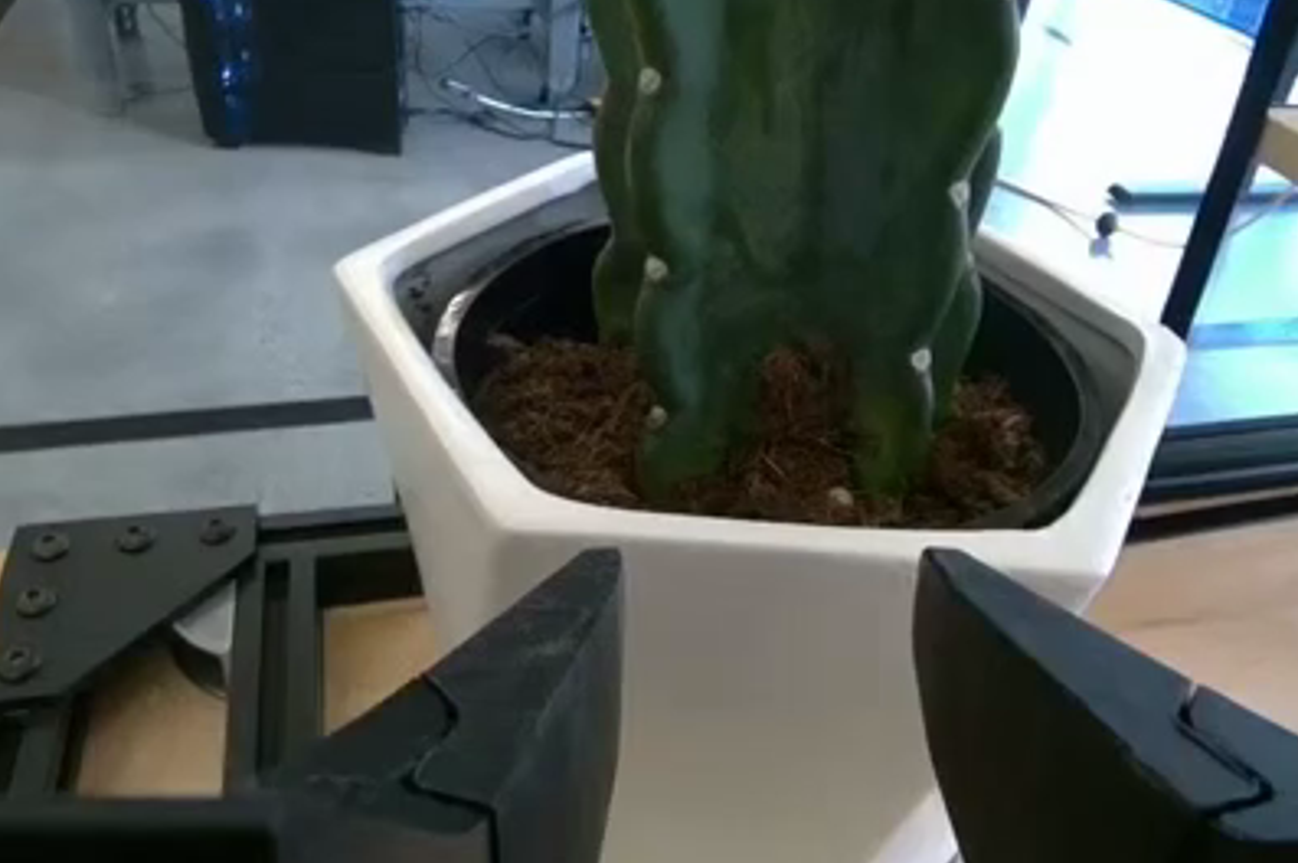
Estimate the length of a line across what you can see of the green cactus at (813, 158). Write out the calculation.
True size ≈ 5.6 cm
Endpoints: (599, 158), (995, 158)
Size in the image = 995 − 599 = 396 px
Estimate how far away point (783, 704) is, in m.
0.152
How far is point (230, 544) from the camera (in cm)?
28.7
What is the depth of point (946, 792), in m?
0.095
